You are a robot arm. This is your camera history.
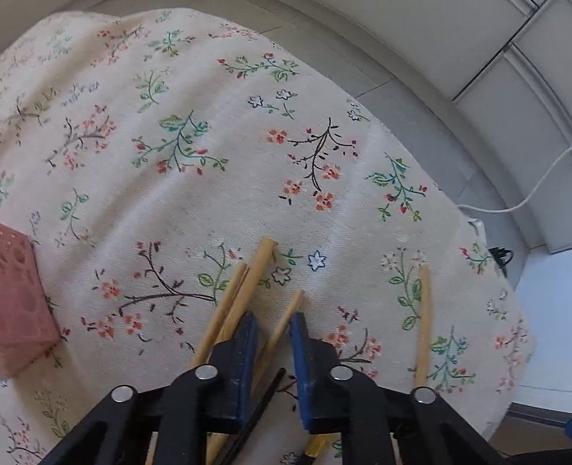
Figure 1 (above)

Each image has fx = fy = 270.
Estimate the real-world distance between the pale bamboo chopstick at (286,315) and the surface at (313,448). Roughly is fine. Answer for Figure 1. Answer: ~3 inches
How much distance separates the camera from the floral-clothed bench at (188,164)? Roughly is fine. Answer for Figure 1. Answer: ~5 inches
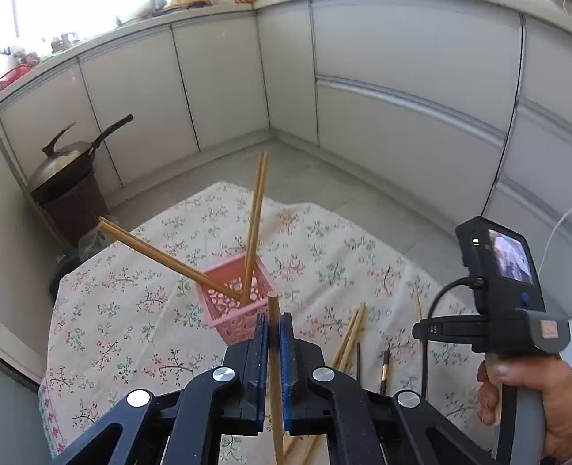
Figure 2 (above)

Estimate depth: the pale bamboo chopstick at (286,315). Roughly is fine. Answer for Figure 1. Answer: ~5 inches
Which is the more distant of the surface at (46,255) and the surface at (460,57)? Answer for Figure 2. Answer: The surface at (46,255)
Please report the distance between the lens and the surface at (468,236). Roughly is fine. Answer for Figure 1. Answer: ~6 inches
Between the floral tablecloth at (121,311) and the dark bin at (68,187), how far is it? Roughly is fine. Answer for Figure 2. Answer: ~25 inches
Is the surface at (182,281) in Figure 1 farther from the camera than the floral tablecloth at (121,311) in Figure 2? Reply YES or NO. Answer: NO
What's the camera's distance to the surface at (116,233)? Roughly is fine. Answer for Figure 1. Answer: ~5 inches
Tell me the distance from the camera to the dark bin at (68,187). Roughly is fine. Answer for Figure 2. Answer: ~27 inches
